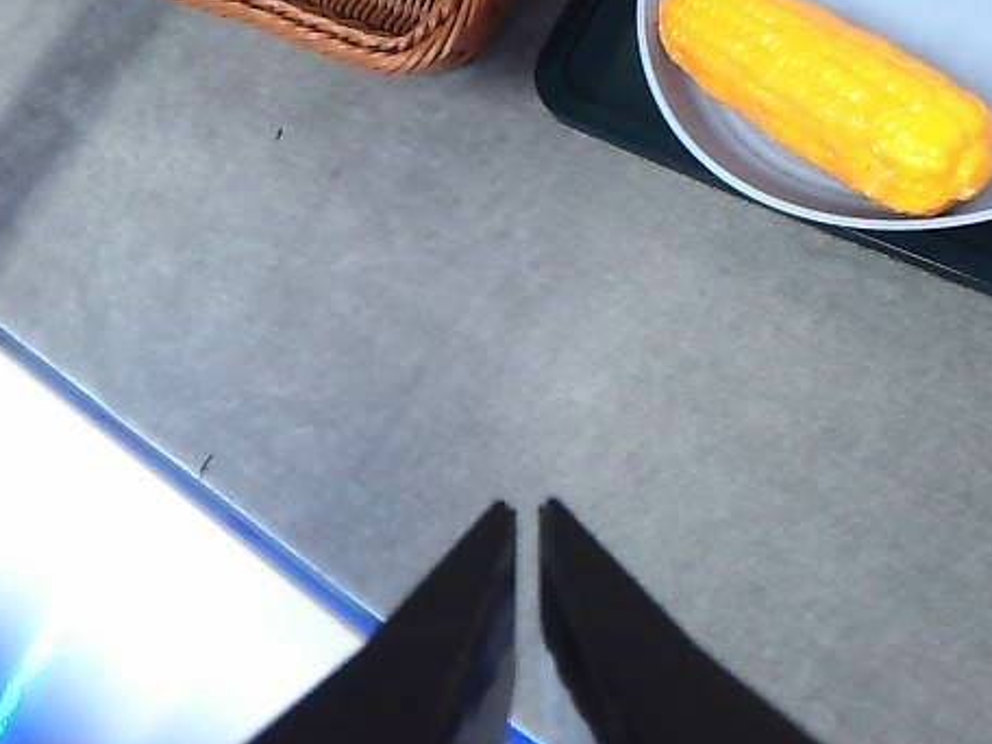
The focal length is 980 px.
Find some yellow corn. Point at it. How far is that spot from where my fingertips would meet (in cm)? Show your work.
Where the fingertips would meet: pixel (529, 528), depth ≈ 12.3 cm
Yellow corn: pixel (825, 88), depth ≈ 31.5 cm
Ahead = object depth - fingertip depth = 31.5 - 12.3 = 19.2 cm
Right of the fingertips ≈ 9.6 cm
Down from the fingertips ≈ -9.5 cm
Total distance = √(ahead² + right² + down²) = √(19.2² + 9.6² + (-9.5)²) = 23.5 cm
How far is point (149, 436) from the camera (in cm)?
43.7
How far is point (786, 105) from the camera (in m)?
0.325
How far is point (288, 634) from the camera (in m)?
0.379
